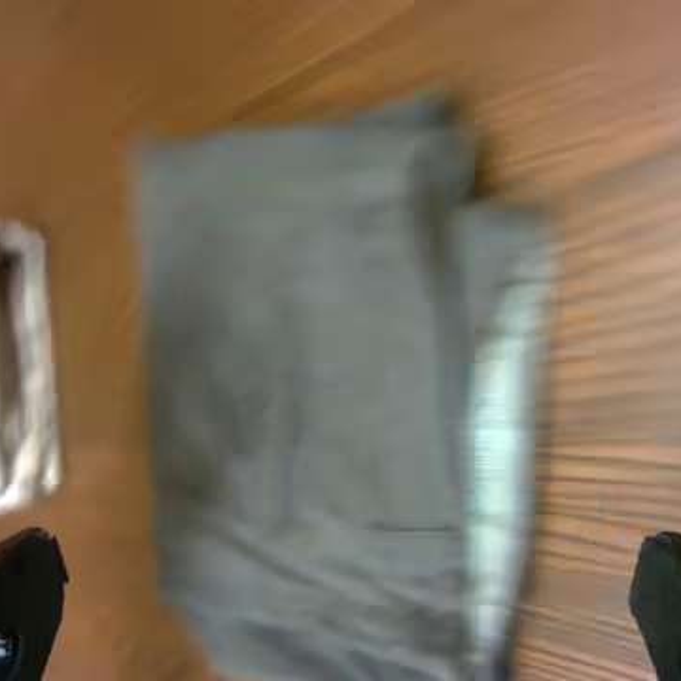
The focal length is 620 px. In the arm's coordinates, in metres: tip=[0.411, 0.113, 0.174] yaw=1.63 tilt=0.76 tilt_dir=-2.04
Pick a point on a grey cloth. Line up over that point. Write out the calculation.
Grey cloth: at (326, 267)
Going straight down, the gripper lands at: (650, 404)
Error right in the picture ≈ -0.152 m
Error up in the picture ≈ 0.054 m
Picture right, in the arm's axes = (cos(yaw), sin(yaw)) = (cos(1.63), sin(1.63)) = (-0.059, 0.998)
Picture up, in the arm's axes = (-sin(yaw), cos(yaw)) = (-0.998, -0.059)
Move = error right * picture right + error up * picture up = -0.152 * (-0.059, 0.998) + 0.054 * (-0.998, -0.059) = (-0.045, -0.155) m
Goal = tip + move = (0.411, 0.113) + (-0.045, -0.155) = (0.366, -0.042) m
Length of the move = sqrt((-0.045)^2 + (-0.155)^2) = 0.161 m
Lined up before the move (within 0.02 m)? 0.161 >= 0.02, so no
